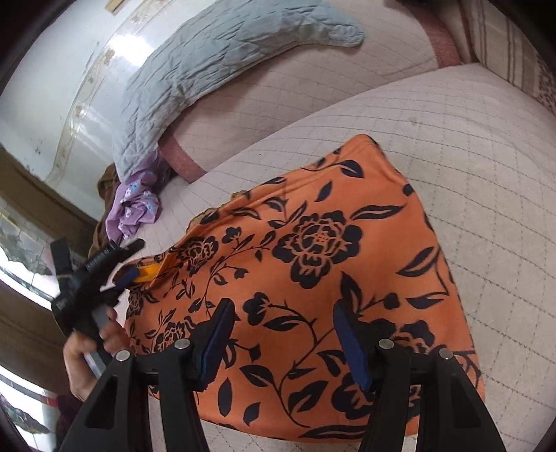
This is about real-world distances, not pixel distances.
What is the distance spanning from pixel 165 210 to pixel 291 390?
20.03 inches

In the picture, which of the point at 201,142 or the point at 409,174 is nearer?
the point at 409,174

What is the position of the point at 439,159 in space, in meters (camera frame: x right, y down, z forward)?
(0.172, -0.092, 0.171)

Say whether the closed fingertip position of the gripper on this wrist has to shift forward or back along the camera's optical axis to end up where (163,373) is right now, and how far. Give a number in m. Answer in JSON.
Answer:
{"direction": "back", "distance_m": 0.074}

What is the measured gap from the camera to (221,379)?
0.491 ft

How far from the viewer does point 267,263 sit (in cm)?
18.6

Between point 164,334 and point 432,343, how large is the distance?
11.19 inches

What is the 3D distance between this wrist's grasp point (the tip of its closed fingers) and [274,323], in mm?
38

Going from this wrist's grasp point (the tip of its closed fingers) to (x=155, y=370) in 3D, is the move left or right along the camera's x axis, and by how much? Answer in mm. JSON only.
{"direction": "left", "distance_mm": 48}

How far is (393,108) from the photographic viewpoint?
0.803ft

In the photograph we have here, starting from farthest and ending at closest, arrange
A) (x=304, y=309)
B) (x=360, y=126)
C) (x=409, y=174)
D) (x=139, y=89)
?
1. (x=139, y=89)
2. (x=360, y=126)
3. (x=409, y=174)
4. (x=304, y=309)

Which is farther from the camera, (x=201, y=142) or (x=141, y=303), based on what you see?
(x=201, y=142)

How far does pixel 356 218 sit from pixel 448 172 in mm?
121

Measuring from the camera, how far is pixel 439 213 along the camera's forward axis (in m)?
0.15

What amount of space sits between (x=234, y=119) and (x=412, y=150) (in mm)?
353

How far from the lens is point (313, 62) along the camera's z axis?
0.952ft

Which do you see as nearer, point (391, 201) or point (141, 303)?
point (391, 201)

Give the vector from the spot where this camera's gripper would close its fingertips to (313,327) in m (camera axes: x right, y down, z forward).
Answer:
(0.022, 0.023, 0.015)

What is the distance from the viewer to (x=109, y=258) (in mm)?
203

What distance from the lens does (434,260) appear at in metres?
0.12

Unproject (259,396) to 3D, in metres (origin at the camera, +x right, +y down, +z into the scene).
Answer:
(-0.016, 0.112, 0.128)

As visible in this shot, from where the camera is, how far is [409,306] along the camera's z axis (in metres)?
0.11

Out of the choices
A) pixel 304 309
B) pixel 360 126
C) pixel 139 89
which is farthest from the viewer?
pixel 139 89

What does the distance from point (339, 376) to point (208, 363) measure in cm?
9.2

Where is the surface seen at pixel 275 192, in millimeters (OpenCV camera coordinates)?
(-6, -59, 238)

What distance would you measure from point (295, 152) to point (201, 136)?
0.838ft

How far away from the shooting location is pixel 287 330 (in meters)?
0.15
